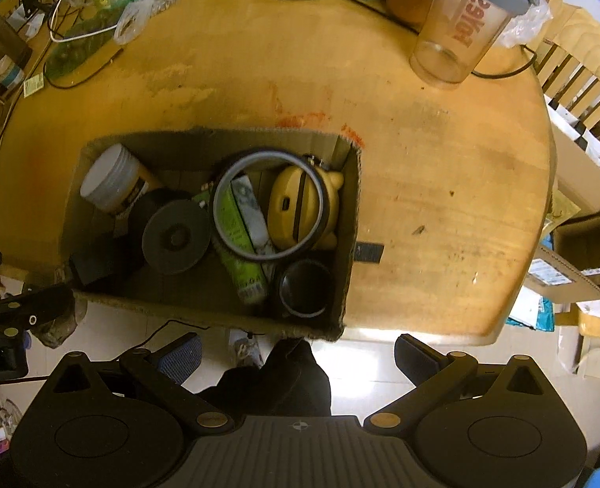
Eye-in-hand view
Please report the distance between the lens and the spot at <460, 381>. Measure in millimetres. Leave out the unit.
69
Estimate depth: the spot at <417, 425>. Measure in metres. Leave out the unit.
0.053
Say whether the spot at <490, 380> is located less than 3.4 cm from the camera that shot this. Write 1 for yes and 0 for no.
0
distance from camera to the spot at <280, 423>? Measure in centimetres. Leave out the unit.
5.4
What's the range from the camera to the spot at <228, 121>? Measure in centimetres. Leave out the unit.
24.8
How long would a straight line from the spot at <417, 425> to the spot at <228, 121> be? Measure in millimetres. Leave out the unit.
264
